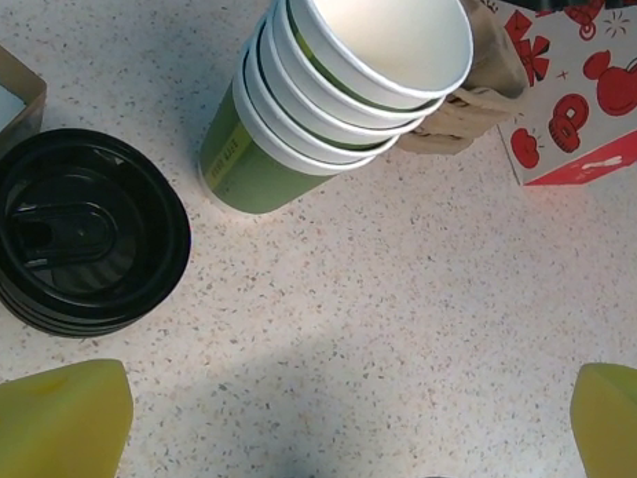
Input: Looking at a see-through print of this image from the printed side, is the cup to the left or right of the black lid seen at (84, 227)?
Output: right
Input: Numbering the items starting from the image's left edge, which gets number 1, the cup or the black lid?
Output: the black lid
